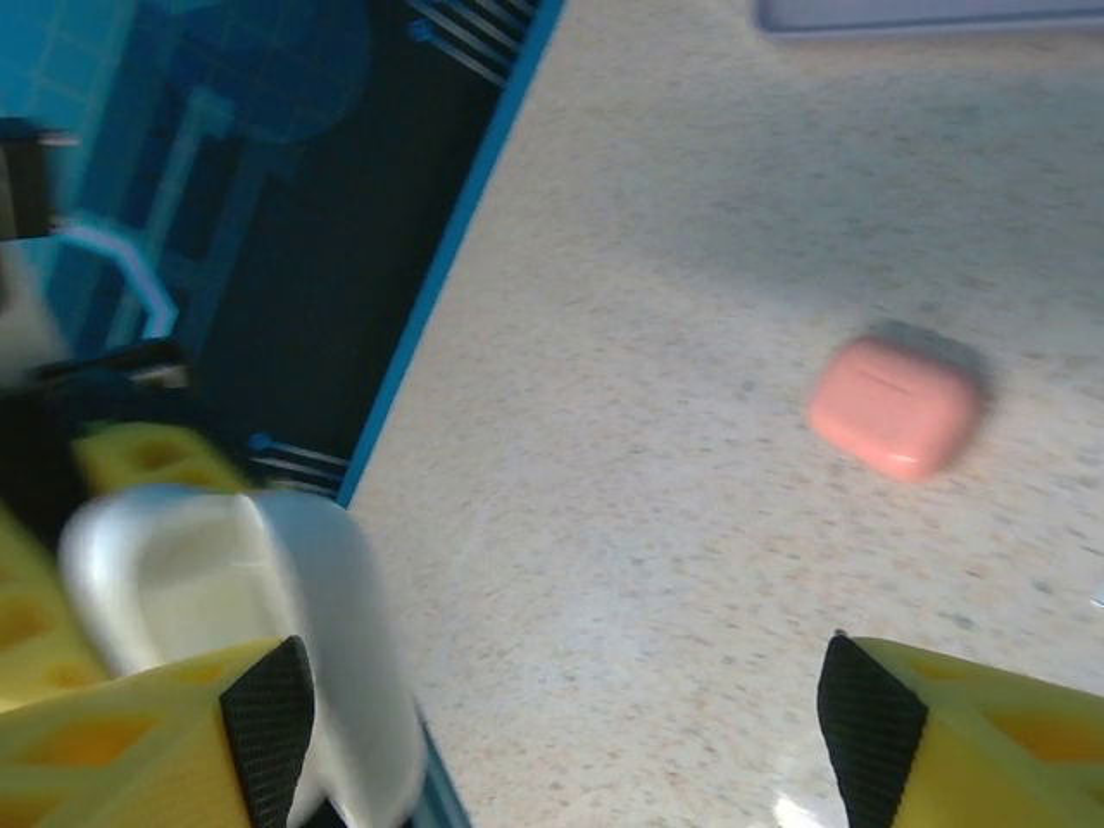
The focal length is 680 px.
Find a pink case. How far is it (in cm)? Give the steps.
Pixel: (897, 406)
Edge pixels: (820, 381), (968, 442)
Size in the image = √((968 − 820)² + (442 − 381)²) = 160 px
True size ≈ 5.6 cm
Depth = focal length × true size ÷ size in the image = 680 × 5.6 ÷ 160 = 23.8 cm
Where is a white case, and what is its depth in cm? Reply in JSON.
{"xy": [244, 604], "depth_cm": 10.6}
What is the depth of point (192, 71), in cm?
55.9
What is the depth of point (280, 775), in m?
0.084
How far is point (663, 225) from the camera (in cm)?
40.6
